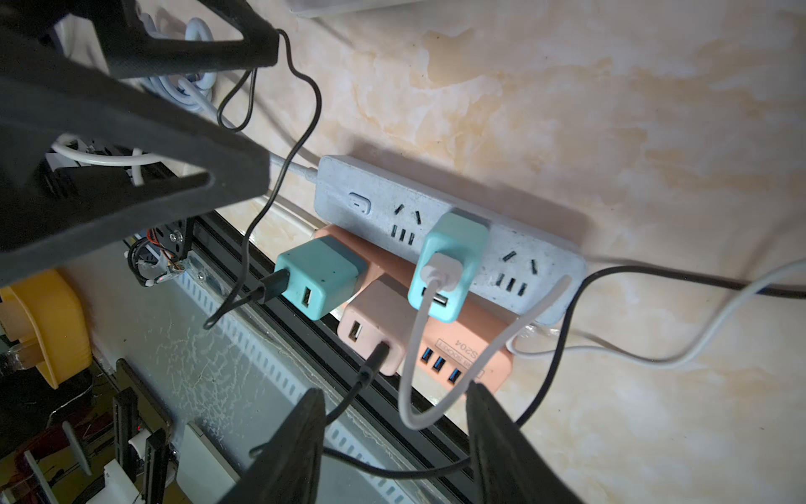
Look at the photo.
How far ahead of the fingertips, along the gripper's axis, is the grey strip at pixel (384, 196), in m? 0.115
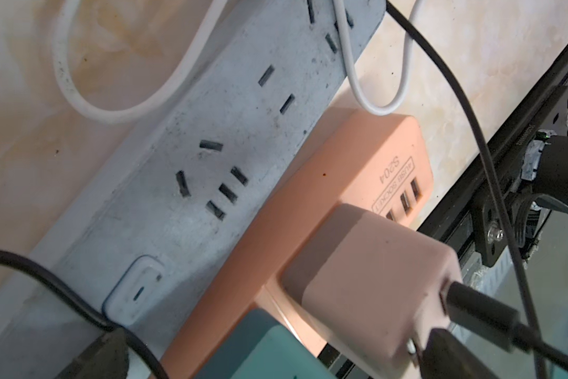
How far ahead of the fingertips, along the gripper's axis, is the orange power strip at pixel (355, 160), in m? 0.074
